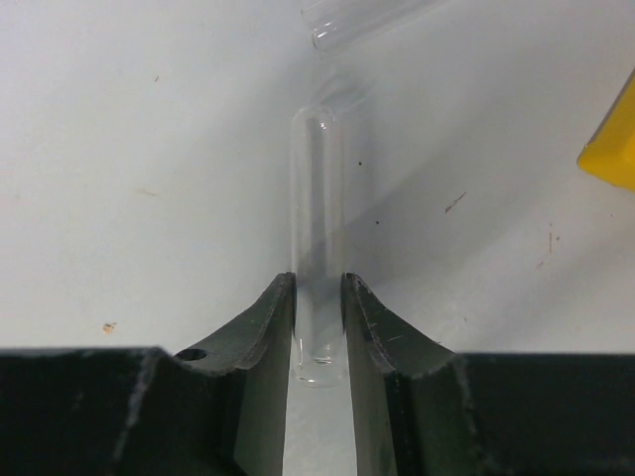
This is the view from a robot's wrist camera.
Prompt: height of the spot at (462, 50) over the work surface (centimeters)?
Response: 0.0 centimetres

